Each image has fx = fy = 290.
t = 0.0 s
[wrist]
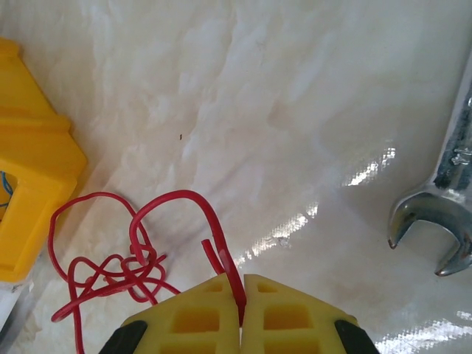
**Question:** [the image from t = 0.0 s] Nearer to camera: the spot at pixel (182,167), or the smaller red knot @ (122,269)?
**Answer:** the spot at pixel (182,167)

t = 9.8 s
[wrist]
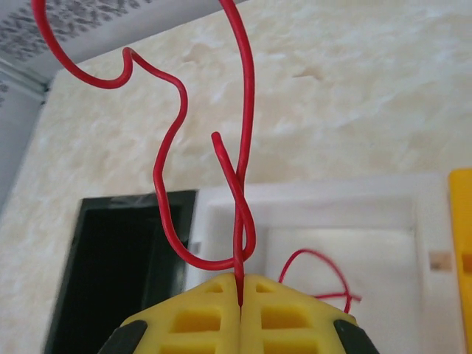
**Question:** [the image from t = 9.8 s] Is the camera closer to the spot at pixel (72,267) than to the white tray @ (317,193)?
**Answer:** no

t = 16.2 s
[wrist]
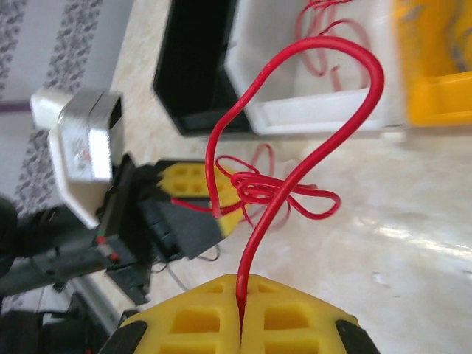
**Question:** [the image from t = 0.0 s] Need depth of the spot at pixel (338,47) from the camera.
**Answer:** roughly 11.3 centimetres

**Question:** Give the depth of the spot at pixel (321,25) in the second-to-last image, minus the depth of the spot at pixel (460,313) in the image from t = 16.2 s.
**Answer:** 9.7 centimetres

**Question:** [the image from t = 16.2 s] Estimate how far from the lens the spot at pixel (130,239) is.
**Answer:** roughly 17.2 centimetres

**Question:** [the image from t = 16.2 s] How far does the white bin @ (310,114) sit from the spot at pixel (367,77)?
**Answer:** roughly 5.9 centimetres

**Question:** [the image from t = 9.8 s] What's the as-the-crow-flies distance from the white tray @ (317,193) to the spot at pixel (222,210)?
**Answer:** roughly 5.5 centimetres

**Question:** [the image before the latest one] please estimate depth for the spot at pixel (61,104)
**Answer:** roughly 49.8 centimetres

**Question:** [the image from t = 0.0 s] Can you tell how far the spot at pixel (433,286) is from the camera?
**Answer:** roughly 10.6 centimetres

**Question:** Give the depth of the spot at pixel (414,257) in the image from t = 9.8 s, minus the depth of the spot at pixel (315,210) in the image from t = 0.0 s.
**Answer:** 4.5 centimetres

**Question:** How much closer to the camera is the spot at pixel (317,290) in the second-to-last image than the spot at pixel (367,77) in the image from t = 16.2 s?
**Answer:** 3.3 centimetres

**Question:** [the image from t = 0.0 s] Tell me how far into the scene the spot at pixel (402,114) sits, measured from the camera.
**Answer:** roughly 10.4 centimetres

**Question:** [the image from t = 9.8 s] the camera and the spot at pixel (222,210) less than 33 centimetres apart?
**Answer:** yes

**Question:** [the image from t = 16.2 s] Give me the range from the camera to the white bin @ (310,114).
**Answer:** roughly 21.3 centimetres

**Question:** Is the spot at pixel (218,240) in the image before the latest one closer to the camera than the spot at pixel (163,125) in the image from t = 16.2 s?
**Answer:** yes

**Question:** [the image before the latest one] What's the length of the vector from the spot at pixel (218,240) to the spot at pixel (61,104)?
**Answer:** roughly 47.4 centimetres

